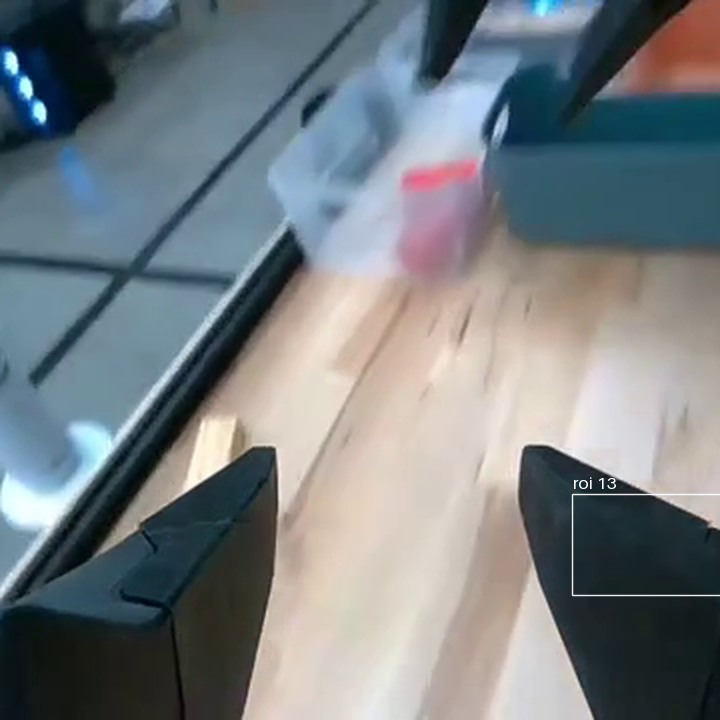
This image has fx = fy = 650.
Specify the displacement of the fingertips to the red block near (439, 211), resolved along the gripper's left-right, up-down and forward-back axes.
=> right by 55 mm / up by 6 mm / forward by 340 mm
